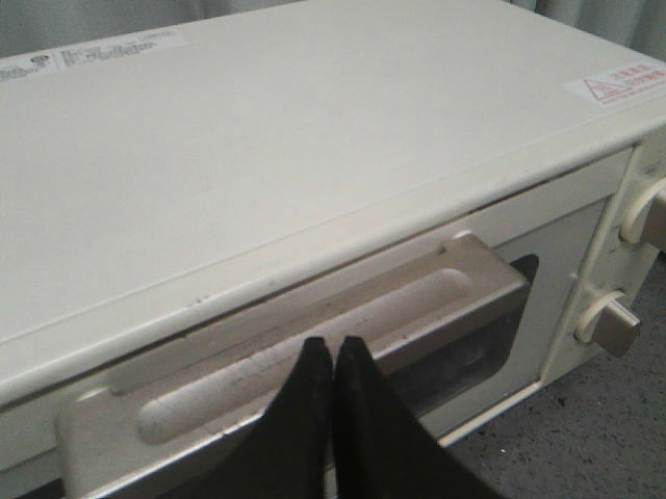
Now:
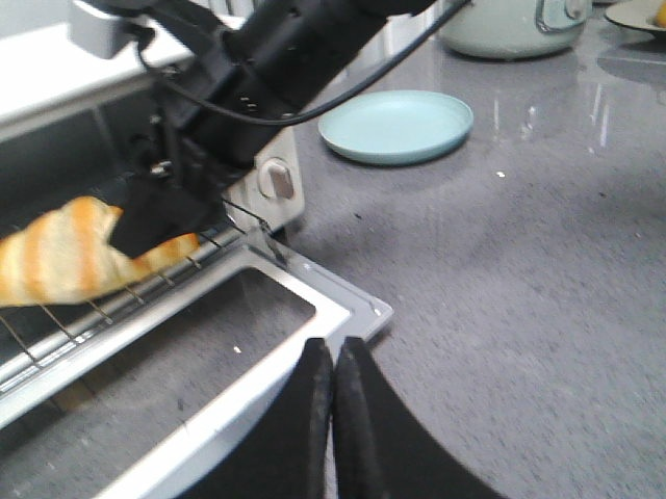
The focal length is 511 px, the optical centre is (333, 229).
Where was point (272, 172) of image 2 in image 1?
[605, 313]
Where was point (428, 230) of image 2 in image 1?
out of view
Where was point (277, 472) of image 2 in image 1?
on the gripper
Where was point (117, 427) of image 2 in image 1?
out of view
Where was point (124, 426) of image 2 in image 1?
out of view
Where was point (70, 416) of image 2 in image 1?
out of view
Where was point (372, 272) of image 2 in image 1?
out of view
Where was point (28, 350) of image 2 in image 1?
out of view
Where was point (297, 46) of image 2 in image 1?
moved
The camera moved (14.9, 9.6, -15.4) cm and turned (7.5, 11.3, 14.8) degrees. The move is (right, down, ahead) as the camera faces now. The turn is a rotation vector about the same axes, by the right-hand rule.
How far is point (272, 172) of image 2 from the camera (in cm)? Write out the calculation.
Match in image 1: (605, 313)
Lens distortion: small
Corrected for the turn = (605, 313) rotated by (-7.5, -11.3, -14.8) degrees = (511, 317)
Disparity in x = 511 − 272 = 239 px
Pixels from centre = 511 − 333 = 178 px
Depth = (focal length × move right − pixels from centre × move ahead) ÷ disparity = (511 × 14.9 − 178 × (-15.4)) ÷ 239 = (7613.9 − (-2741.2)) ÷ 239 = 10355.1 ÷ 239 = 43.3 cm
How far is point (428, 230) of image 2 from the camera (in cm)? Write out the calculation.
Match in image 1: out of view, so can't triangulate
Estimated depth ≈ 48.8 cm
